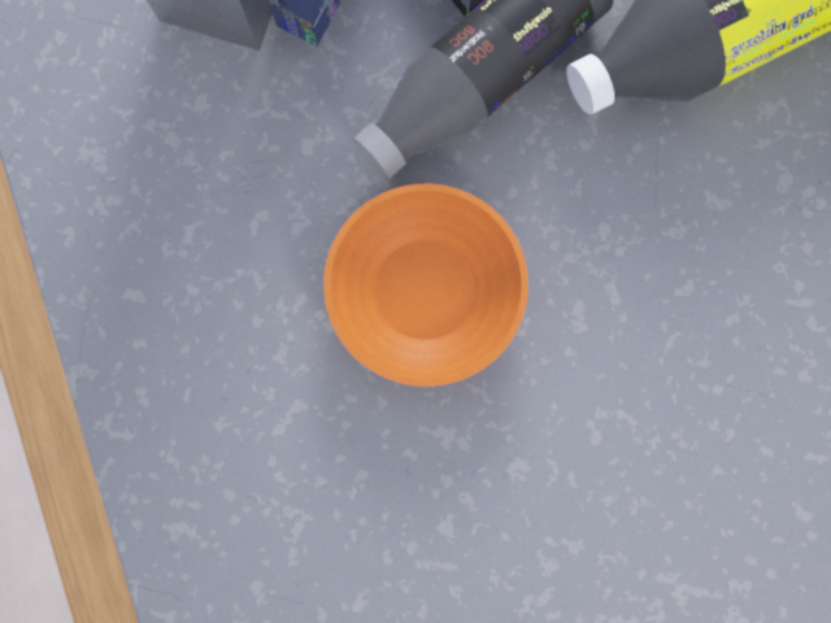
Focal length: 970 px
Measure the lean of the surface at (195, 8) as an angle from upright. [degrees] 0 deg
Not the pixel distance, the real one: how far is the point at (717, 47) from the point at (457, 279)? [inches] 7.4 in
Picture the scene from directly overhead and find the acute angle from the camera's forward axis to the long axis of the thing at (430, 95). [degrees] 43 deg
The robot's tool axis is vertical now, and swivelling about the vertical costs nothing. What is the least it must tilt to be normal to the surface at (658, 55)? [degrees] 34 deg
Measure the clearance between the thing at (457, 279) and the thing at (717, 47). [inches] 3.1 in
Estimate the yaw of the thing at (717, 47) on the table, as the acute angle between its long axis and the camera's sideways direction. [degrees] 27 deg
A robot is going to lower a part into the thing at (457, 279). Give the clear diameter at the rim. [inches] 4.1 in
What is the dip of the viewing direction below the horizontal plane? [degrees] 83 deg
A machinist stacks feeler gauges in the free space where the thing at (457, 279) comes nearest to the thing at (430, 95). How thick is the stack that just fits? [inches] 0.3 in
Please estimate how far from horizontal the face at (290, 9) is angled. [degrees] 90 deg
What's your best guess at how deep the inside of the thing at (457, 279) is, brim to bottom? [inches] 1.0 in
